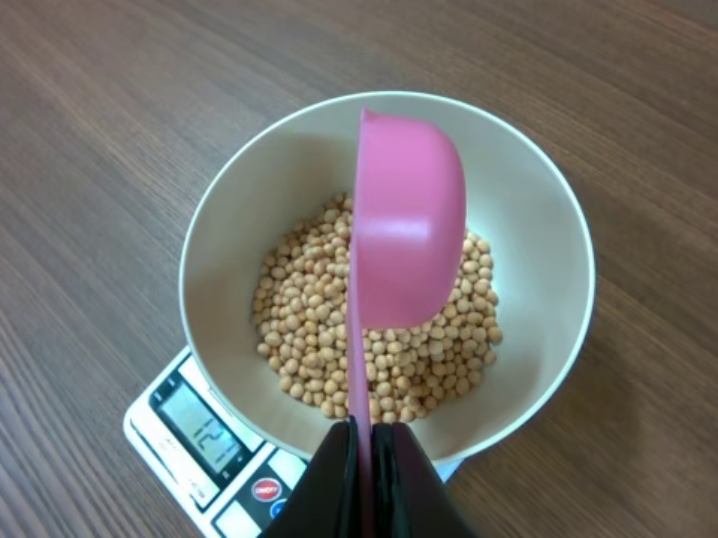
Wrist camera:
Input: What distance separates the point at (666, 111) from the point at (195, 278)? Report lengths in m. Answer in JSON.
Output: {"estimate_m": 0.331}
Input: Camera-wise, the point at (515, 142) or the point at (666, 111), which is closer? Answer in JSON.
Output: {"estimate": "point at (515, 142)"}
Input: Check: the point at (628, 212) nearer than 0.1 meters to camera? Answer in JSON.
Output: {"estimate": false}
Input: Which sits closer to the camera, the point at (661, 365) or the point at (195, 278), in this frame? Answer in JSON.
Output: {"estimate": "point at (195, 278)"}
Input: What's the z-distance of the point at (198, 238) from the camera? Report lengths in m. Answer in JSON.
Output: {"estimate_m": 0.212}
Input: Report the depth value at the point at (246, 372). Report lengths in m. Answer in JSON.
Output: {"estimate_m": 0.213}
